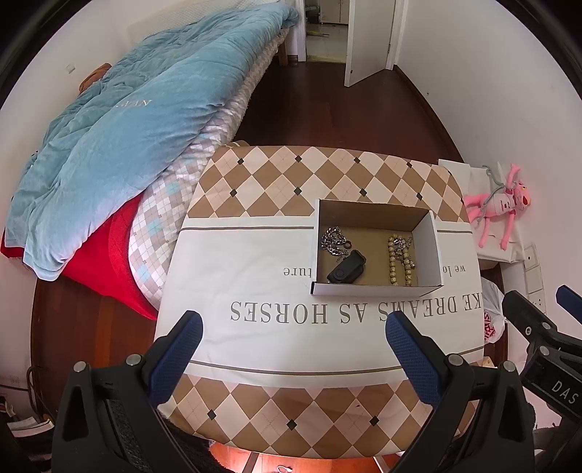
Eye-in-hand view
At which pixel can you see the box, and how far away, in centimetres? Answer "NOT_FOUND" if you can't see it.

column 375, row 290, 27cm

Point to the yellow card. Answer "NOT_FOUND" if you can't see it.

NOT_FOUND

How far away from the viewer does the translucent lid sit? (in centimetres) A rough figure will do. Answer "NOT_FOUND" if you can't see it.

NOT_FOUND

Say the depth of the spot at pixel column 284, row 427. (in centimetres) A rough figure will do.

24cm.

